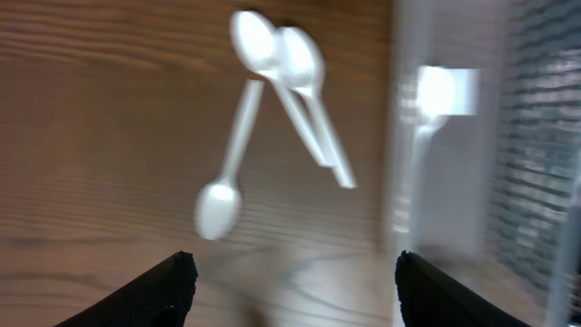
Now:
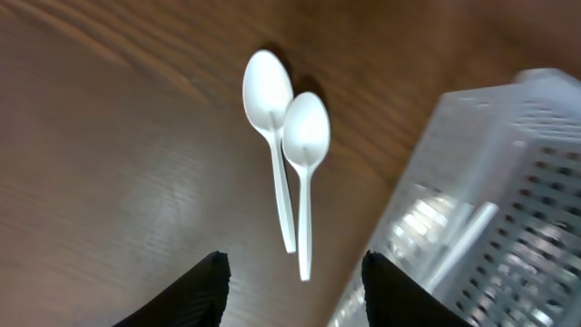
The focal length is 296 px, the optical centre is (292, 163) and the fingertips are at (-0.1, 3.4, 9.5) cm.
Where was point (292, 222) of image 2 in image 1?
[318, 139]
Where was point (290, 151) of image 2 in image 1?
[292, 79]
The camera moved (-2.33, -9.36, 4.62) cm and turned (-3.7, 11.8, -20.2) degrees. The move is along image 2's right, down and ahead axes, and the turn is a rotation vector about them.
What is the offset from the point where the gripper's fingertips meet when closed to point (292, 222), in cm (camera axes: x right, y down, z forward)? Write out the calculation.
In image 1: (318, 139)
Lens distortion: small
With the camera's turn undone = (318, 139) rotated by (3.7, -11.8, 20.2) degrees = (268, 120)
Shift in y = 120 - 222 = -102 px
Pixels from centre = 120 - 163 = -43 px
Depth = (focal length * move down - pixels from centre * move ahead) / shift = (296 * (-9.36) - (-43) * 4.62) / (-102) = (-2770.56 - (-198.66)) / (-102) = -2571.9 / (-102) = 25.2 cm
Right of the camera = (x - centre x) * depth / focal length = (292 - 292) * 25.2 / 296 = 0.0 cm
Down from the camera = (y - centre y) * depth / focal length = (222 - 163) * 25.2 / 296 = 5.0 cm
From the fingertips = (right, down, depth) - fingertips = (0.0, 5.0, 25.2) - (-0.1, 3.4, 9.5) = (0.1, 1.6, 15.7) cm
Between the fingers? no
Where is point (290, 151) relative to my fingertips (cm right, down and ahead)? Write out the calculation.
In image 1: (292, 79)
Lens distortion: small
With the camera's turn undone = (292, 79) rotated by (3.7, -11.8, 20.2) degrees = (265, 52)
Shift in y = 52 - 151 = -99 px
Pixels from centre = 52 - 163 = -111 px
Depth = (focal length * move down - pixels from centre * move ahead) / shift = (296 * (-9.36) - (-111) * 4.62) / (-99) = (-2770.56 - (-512.82)) / (-99) = -2257.74 / (-99) = 22.8 cm
Right of the camera = (x - centre x) * depth / focal length = (290 - 292) * 22.8 / 296 = -0.2 cm
Down from the camera = (y - centre y) * depth / focal length = (151 - 163) * 22.8 / 296 = -0.9 cm
From the fingertips = (right, down, depth) - fingertips = (-0.2, -0.9, 22.8) - (-0.1, 3.4, 9.5) = (-0.1, -4.3, 13.3) cm
Between the fingers? no
